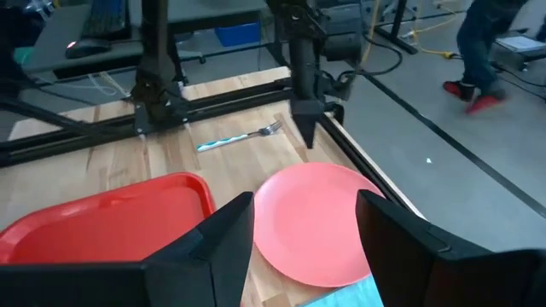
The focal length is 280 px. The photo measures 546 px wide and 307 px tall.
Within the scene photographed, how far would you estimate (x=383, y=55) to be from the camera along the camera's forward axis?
290.1cm

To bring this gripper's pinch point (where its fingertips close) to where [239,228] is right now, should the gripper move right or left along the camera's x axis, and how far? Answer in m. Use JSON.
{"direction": "left", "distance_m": 0.022}

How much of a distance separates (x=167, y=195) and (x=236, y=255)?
19.83 inches

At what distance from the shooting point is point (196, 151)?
629mm

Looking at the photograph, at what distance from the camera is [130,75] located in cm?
254.3

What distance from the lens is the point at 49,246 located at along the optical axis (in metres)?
0.461

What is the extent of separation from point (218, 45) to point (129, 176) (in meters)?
2.825

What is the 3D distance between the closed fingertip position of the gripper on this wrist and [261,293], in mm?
353

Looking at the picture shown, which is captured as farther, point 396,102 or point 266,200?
point 396,102

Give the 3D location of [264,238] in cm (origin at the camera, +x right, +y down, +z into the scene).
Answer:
(-2.4, 14.2, 47.0)

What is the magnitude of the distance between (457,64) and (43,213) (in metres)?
3.301

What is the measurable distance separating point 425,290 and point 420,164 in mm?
1900

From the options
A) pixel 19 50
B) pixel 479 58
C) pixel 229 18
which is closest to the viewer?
pixel 229 18

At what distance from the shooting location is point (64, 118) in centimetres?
59.0

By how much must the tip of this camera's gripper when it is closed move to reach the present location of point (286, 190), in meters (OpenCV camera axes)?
(0.005, 0.052, 0.435)

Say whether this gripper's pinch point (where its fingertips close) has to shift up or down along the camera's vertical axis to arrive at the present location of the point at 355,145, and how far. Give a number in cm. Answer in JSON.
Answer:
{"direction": "up", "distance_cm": 3.9}

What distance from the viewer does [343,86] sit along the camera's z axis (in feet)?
1.672

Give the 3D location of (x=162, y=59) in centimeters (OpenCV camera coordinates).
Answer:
(-24.0, -19.8, 57.1)

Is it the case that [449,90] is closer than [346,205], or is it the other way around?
[346,205]

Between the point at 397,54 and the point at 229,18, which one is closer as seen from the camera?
the point at 229,18

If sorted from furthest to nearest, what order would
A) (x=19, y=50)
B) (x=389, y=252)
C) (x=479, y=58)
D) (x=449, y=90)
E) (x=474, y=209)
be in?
(x=19, y=50), (x=449, y=90), (x=479, y=58), (x=474, y=209), (x=389, y=252)

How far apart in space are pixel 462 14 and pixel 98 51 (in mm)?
4482

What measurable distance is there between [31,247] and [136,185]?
0.608 ft

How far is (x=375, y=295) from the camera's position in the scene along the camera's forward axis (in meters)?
0.396

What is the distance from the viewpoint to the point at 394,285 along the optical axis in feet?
0.249

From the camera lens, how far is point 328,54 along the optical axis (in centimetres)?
48.3

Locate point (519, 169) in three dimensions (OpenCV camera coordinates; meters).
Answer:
(1.499, 0.091, 1.698)
